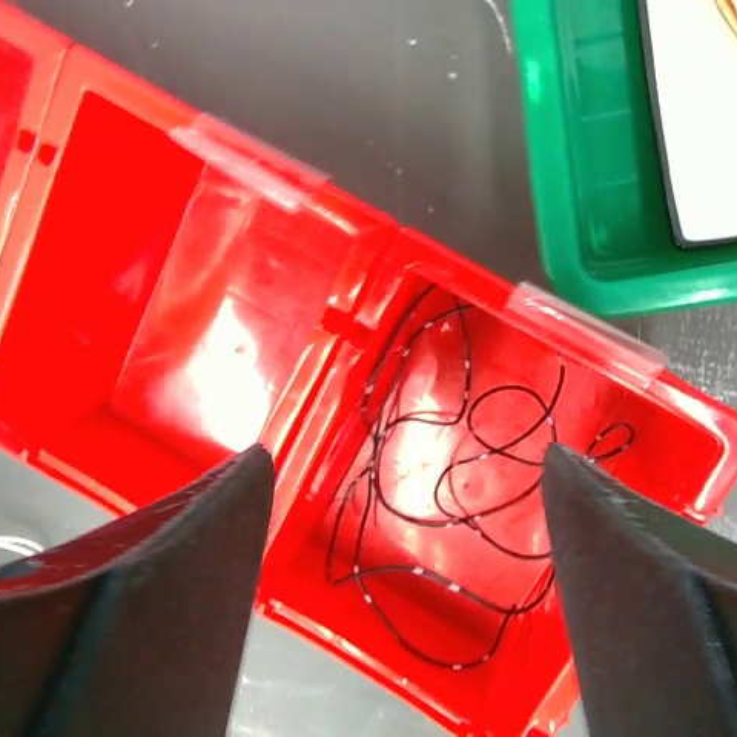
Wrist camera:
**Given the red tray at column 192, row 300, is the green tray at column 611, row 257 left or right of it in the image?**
right

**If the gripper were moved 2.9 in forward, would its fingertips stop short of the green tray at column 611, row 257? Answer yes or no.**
yes

